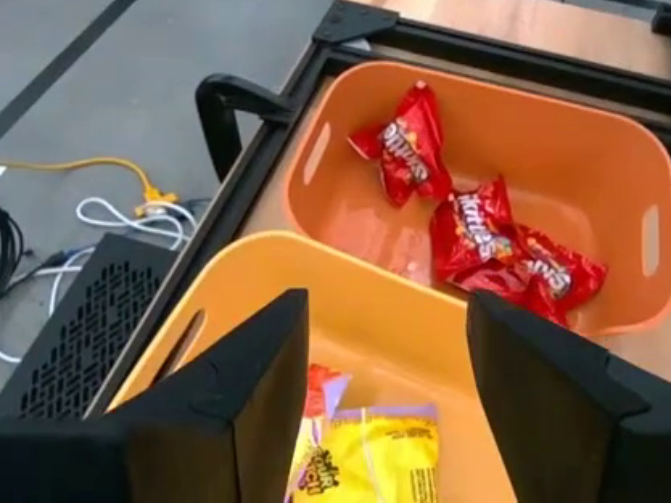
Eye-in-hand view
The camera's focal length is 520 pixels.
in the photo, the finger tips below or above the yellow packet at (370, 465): above
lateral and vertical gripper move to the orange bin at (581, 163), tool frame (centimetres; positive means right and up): 14.0, -2.7
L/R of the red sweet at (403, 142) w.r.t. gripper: right
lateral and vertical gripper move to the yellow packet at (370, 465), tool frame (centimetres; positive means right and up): -0.1, -14.2
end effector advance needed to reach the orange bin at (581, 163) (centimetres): 23.8
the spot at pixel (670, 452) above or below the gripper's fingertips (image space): below
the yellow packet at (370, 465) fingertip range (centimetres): 17.3
